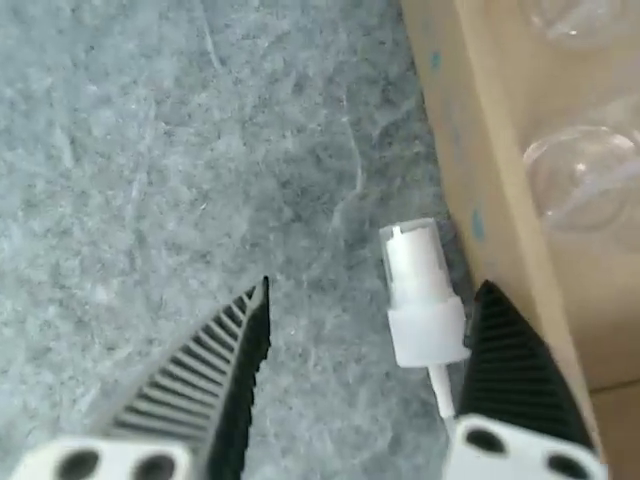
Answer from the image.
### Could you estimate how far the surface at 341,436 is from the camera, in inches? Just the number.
6.1

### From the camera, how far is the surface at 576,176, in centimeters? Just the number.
15.5

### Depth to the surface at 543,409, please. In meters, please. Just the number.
0.082

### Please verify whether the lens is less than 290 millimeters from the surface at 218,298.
yes

